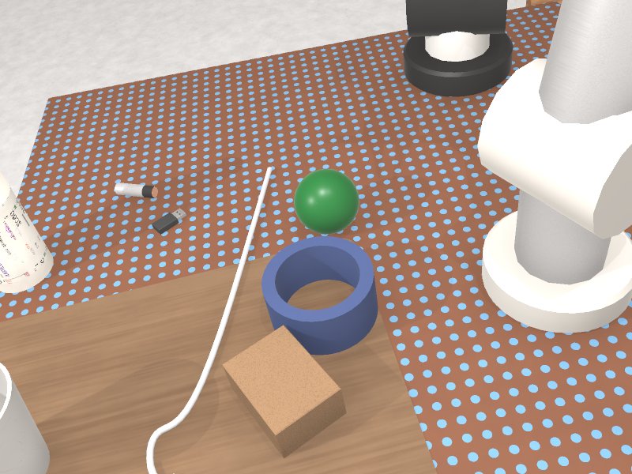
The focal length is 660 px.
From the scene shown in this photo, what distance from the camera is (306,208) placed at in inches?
25.69

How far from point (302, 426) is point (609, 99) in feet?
1.054

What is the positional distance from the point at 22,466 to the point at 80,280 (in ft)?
0.755

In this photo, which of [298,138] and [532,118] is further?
[298,138]

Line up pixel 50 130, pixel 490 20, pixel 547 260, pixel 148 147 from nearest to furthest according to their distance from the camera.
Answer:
pixel 547 260 → pixel 490 20 → pixel 148 147 → pixel 50 130

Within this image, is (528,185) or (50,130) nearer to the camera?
(528,185)

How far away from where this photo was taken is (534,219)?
1.737 ft

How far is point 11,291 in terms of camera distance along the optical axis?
0.696 meters

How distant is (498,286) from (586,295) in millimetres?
71

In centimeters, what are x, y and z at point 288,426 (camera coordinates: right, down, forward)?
(-2.0, 14.2, 49.8)

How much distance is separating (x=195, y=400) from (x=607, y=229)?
1.172 ft

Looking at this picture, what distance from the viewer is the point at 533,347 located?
561mm

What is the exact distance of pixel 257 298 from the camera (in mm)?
643

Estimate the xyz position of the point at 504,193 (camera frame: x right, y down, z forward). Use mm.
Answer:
(198, -46, 699)

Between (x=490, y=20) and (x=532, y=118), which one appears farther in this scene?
(x=490, y=20)

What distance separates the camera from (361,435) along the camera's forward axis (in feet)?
1.724

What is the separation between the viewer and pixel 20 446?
498 mm

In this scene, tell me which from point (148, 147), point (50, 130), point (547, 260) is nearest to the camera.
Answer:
point (547, 260)

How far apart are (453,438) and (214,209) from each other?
1.217ft

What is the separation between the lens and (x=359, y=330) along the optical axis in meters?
0.580

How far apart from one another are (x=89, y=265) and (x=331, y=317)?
303 mm

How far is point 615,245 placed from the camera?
58.2cm

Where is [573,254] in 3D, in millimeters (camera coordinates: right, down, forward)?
(207, 14, 533)
